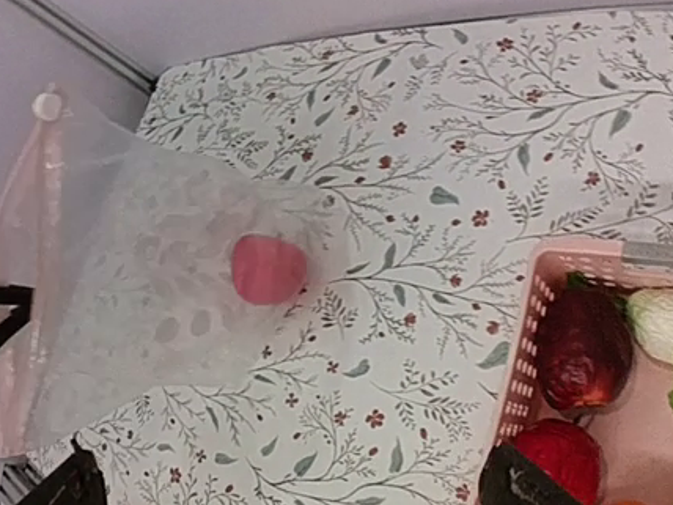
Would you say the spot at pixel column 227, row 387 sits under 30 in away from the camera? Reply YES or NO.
YES
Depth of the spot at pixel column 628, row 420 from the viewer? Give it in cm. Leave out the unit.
35.0
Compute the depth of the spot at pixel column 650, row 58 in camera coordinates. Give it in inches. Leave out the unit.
16.6
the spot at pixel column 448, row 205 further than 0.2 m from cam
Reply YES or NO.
YES
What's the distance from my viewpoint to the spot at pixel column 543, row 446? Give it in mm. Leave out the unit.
320
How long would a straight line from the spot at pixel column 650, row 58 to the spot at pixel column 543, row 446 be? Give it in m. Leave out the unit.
0.354
